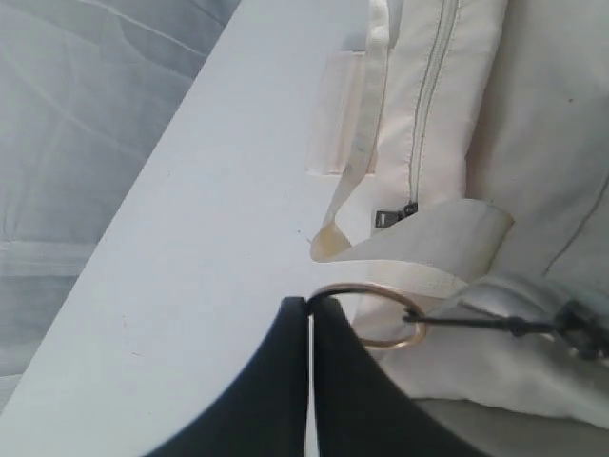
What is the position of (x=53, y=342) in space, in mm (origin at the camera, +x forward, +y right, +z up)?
(642, -337, -183)

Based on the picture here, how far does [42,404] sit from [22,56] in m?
0.450

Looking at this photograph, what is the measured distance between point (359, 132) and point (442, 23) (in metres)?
0.112

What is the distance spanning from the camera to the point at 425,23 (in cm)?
28.8

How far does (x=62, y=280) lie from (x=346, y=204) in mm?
472

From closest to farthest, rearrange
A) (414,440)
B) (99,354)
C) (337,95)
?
(414,440), (337,95), (99,354)

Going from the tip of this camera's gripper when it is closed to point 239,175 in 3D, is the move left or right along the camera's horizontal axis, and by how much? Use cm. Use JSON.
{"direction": "left", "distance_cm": 6.7}

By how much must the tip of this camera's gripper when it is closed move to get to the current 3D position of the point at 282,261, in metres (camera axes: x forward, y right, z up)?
(0.310, -0.020, -0.018)

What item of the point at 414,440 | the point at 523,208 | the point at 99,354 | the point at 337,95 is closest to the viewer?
the point at 414,440

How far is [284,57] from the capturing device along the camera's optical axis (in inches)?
18.67

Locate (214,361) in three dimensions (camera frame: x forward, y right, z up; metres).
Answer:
(0.459, -0.086, -0.150)

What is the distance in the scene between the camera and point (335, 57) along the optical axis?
422mm

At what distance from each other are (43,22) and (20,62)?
0.046 m

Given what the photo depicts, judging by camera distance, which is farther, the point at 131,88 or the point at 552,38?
the point at 131,88

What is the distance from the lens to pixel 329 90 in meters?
0.421

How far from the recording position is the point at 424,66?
0.934 ft

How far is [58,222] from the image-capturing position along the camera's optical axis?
60.0 cm

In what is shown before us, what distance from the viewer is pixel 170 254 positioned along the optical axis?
52.7 cm

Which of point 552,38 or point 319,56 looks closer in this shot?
point 552,38

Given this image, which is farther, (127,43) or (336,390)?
(127,43)

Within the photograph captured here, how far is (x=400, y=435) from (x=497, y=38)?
9.85 inches

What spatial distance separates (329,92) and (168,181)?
0.236m

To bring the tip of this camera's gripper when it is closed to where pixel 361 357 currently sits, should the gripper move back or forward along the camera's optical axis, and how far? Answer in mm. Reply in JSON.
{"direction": "back", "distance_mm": 33}

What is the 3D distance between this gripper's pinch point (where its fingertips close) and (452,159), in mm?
172

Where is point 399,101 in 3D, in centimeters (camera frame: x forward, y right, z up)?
(29.9, 6.2, 6.8)

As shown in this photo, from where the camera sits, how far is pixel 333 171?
401mm

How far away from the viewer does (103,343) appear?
1.882ft
